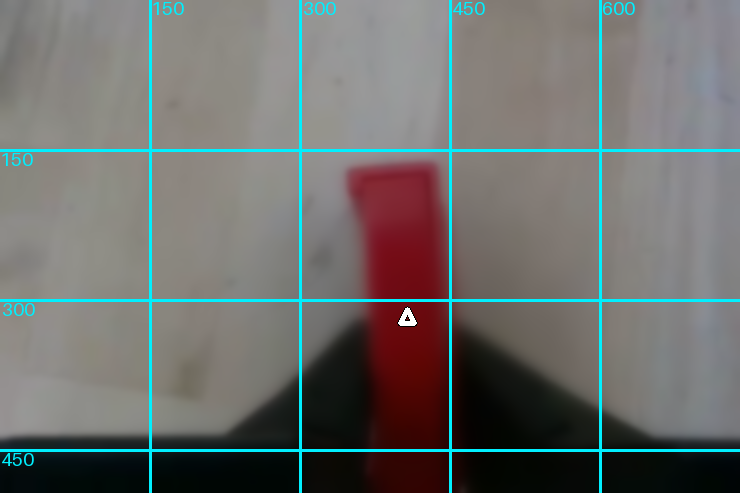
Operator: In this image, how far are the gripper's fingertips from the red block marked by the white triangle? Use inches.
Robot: ~1.2 inches
